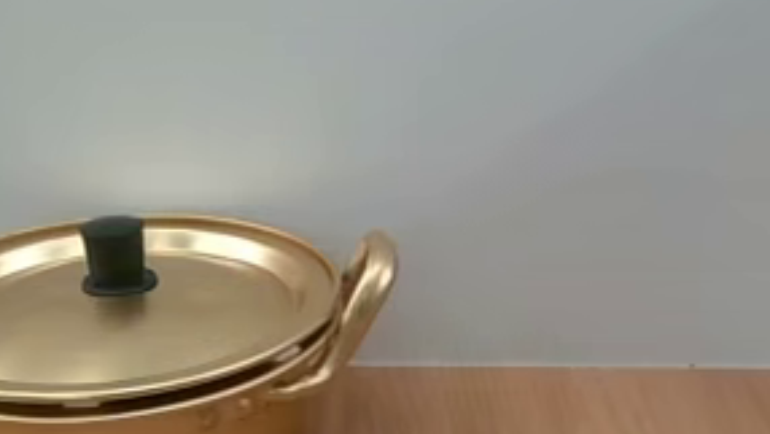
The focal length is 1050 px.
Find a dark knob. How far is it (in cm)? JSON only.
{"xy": [122, 270], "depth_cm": 38.5}
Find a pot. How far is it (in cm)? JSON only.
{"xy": [122, 376], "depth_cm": 33.4}
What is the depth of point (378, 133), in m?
0.457
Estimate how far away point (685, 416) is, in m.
0.469
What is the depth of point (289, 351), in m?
0.360
